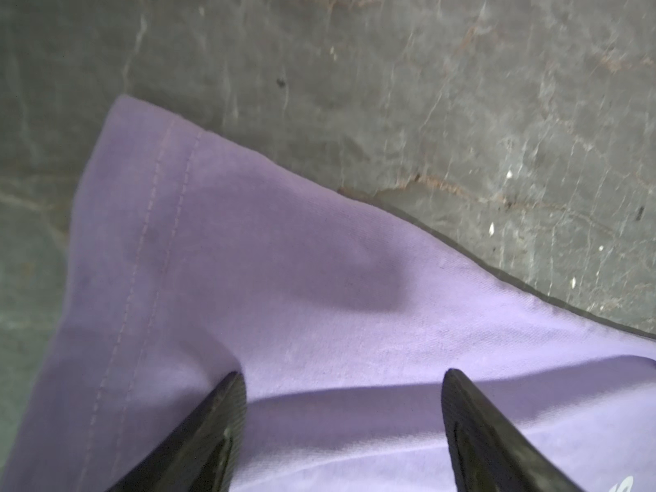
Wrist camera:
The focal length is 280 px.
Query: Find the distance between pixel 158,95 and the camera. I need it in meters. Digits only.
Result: 0.077
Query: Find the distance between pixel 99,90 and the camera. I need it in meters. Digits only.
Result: 0.074
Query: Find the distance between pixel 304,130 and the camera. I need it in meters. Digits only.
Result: 0.090
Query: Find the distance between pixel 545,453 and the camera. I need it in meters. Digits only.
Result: 0.161
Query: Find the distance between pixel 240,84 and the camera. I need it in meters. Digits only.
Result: 0.082
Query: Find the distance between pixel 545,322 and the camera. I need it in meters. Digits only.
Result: 0.141
